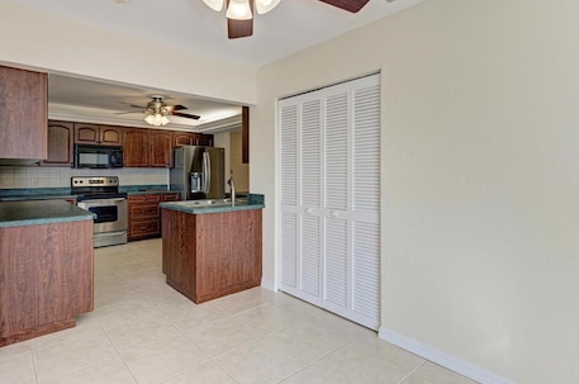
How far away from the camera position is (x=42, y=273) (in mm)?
2353

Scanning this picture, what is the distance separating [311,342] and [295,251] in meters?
0.99

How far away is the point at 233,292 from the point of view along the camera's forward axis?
11.1 ft

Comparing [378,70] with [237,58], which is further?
[237,58]

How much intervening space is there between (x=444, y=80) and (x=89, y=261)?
3.00 metres

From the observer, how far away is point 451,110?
2138mm

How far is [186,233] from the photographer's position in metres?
3.15

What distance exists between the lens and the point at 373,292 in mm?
2687

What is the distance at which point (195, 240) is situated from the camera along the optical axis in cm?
304

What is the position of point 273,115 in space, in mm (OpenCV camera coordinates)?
(-192, -823, 3398)

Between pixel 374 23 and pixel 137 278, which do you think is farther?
pixel 137 278

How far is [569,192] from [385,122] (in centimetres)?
112

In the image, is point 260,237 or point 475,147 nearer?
point 475,147

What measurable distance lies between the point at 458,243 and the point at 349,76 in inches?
59.0

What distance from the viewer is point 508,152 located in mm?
1935

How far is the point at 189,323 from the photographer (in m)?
2.67

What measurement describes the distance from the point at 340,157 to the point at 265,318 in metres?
1.53

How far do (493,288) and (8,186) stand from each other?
6255 millimetres

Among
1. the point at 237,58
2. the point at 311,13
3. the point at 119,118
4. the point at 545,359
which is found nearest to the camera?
the point at 545,359

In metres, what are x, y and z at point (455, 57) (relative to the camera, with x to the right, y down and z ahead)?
(1.04, -0.86, 2.09)

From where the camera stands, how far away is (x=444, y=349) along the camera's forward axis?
2.26 m

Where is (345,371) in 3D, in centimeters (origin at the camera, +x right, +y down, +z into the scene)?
(33, 112, 213)

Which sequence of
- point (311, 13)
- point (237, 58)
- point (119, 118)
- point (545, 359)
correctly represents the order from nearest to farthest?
1. point (545, 359)
2. point (311, 13)
3. point (237, 58)
4. point (119, 118)
